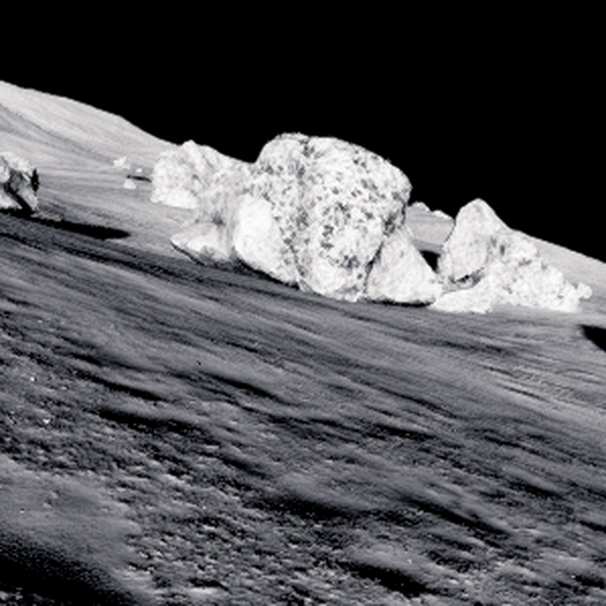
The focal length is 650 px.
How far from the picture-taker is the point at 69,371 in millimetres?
7866

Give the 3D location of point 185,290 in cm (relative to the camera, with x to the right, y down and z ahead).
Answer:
(-298, -20, 1843)

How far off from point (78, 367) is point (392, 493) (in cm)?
400

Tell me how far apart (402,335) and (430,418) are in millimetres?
12133

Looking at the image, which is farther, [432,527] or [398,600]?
[432,527]

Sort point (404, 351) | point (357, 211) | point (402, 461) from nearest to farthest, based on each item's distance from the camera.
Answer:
point (402, 461), point (404, 351), point (357, 211)

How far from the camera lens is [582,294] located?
52.9m

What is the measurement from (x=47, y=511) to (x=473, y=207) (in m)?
50.1

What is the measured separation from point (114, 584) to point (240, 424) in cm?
385

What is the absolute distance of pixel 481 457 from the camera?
9.19m

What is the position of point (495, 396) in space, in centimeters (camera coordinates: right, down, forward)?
(479, 232, 1537)

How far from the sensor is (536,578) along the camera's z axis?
17.3ft

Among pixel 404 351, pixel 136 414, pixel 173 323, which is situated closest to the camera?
pixel 136 414

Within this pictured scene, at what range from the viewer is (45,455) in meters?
5.36

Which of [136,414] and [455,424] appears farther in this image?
[455,424]

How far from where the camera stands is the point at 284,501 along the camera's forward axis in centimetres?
558

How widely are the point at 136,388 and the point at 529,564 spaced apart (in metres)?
4.85

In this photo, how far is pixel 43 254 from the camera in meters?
17.4

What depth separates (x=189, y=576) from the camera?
4.02 metres

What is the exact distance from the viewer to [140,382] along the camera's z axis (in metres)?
8.24

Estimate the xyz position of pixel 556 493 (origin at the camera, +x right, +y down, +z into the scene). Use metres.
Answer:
(3.52, 2.64, 8.31)

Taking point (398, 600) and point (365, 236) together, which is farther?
point (365, 236)

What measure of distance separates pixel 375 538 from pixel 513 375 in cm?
1598
